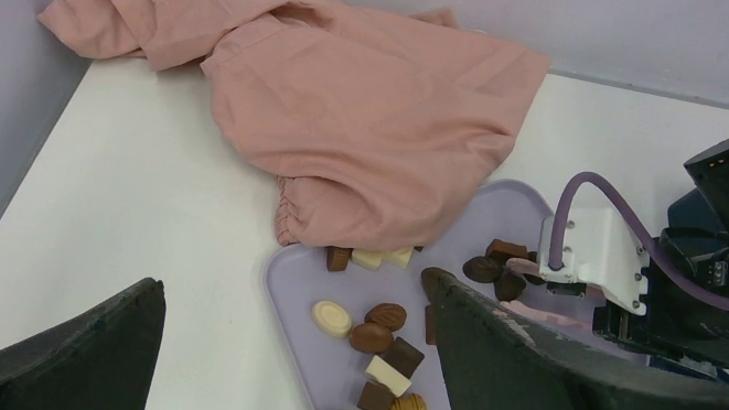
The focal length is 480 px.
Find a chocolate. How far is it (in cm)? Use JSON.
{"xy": [372, 337], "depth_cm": 39.4}
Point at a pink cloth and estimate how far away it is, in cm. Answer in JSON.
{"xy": [372, 100], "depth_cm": 48.9}
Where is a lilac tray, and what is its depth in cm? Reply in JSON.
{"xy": [504, 214], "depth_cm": 49.2}
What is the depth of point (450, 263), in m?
0.46
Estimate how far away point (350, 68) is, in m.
0.49
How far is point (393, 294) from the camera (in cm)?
43.4
